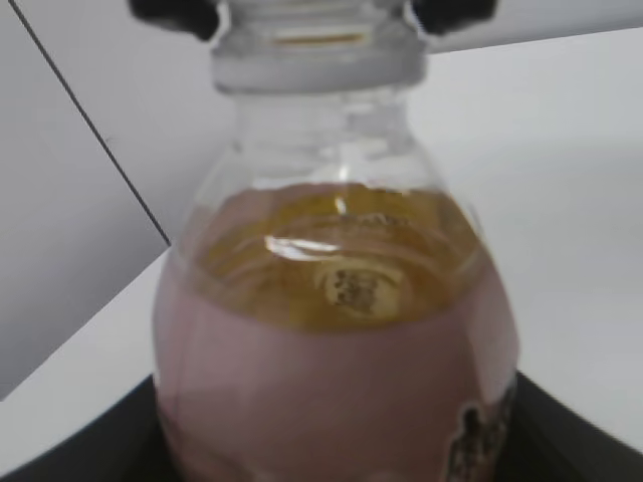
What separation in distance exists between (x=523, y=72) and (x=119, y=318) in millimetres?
433

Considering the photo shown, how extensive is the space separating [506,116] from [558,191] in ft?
0.41

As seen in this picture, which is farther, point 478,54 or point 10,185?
point 478,54

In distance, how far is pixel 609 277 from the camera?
0.864 ft

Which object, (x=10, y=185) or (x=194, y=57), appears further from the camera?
(x=194, y=57)

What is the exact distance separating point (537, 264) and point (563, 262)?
1.4 centimetres

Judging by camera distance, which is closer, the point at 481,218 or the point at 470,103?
the point at 481,218

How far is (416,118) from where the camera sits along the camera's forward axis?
0.49 meters

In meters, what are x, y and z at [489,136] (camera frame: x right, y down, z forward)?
(0.142, -0.075, 0.418)

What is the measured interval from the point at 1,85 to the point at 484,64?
462 mm

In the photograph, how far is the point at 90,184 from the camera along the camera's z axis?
0.48m

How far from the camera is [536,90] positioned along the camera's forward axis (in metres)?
0.45

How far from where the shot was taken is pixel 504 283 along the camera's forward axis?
284 mm

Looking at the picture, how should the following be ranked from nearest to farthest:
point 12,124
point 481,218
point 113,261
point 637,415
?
1. point 637,415
2. point 481,218
3. point 12,124
4. point 113,261

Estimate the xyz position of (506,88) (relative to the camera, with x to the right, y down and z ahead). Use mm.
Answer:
(178, -131, 477)

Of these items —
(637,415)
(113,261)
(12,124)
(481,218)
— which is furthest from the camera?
(113,261)

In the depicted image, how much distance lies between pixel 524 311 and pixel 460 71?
1.181 feet

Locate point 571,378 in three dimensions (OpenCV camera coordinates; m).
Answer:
(0.113, 0.070, 0.227)

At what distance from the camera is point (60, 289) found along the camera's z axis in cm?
47.0

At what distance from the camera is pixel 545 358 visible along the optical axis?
23.9cm

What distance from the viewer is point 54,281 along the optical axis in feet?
1.53

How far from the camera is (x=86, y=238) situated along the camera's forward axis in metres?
0.48

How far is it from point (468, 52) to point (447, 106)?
5.38 inches
